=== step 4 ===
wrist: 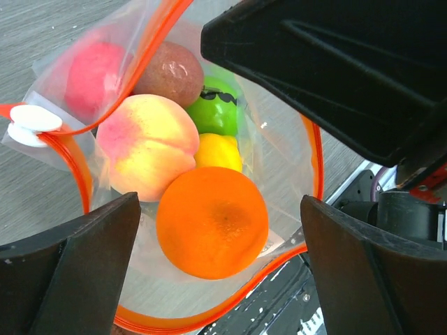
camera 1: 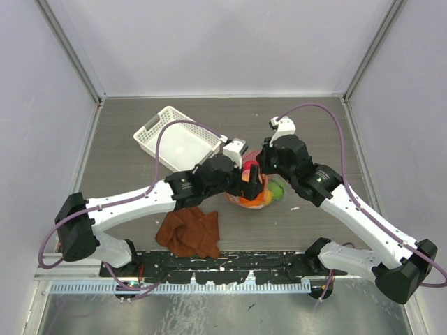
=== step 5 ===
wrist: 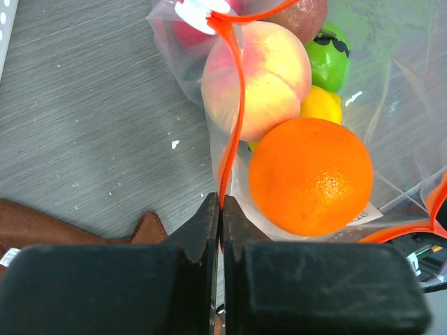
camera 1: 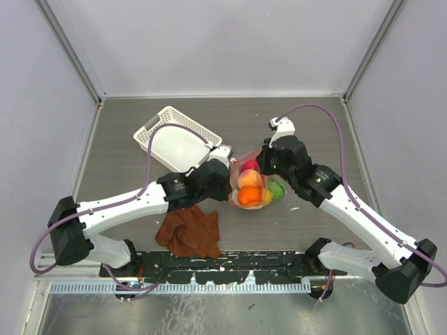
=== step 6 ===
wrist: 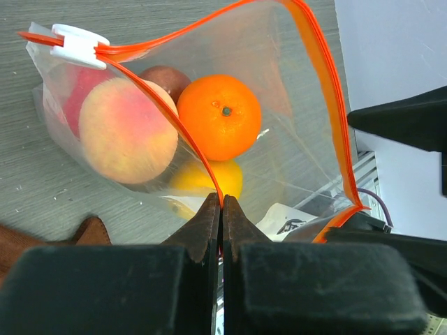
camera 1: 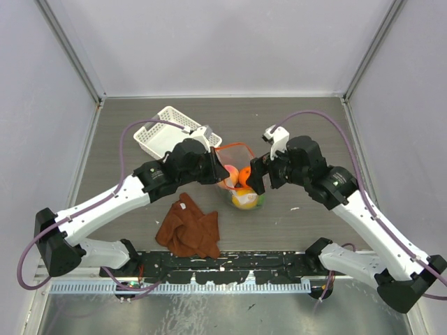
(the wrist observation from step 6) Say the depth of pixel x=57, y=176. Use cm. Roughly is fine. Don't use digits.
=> twenty-nine centimetres
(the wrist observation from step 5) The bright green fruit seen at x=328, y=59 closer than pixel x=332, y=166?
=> no
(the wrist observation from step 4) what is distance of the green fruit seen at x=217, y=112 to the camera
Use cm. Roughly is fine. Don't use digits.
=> twenty-seven centimetres
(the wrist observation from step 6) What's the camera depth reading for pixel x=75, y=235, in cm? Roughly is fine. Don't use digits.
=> thirty centimetres
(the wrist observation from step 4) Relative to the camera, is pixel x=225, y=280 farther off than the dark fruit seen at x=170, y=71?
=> yes
